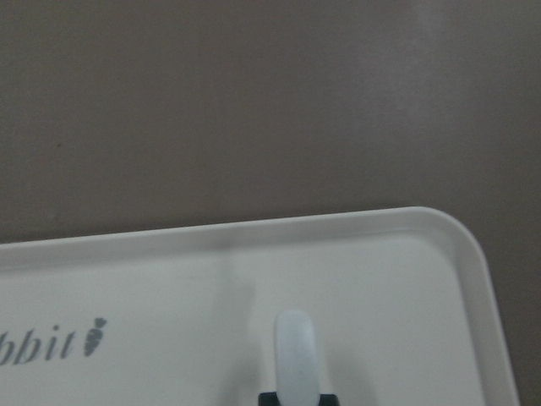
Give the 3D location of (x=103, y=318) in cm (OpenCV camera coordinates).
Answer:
(-7.9, 5.3, 18.5)

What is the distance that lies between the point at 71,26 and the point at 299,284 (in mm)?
200

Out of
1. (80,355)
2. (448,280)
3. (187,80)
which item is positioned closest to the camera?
(80,355)

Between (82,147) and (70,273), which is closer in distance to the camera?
(70,273)

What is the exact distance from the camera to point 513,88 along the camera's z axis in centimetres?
25.3

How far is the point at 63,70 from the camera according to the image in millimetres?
223

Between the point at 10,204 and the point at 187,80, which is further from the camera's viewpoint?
the point at 187,80

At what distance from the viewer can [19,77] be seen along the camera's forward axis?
0.718 ft

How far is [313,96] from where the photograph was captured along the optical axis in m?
0.235

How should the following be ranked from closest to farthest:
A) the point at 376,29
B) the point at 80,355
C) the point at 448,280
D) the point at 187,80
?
the point at 80,355, the point at 448,280, the point at 187,80, the point at 376,29

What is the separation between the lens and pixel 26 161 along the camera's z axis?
205mm

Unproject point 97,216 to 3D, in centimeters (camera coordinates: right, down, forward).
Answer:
(-8.8, 0.5, 20.1)

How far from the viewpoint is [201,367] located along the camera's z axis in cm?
18.3

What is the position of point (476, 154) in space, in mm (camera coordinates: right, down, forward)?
(123, -30, 235)

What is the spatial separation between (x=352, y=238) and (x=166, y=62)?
0.148 m

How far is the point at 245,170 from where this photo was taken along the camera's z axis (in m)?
0.217

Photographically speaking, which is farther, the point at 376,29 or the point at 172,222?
the point at 376,29

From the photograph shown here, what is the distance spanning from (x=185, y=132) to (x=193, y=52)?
0.053 meters

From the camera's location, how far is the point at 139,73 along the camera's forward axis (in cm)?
22.8

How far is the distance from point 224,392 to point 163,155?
12.4 centimetres

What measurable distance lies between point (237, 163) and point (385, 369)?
12.9 cm

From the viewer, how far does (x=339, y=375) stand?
0.617ft

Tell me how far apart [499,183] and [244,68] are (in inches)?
6.50
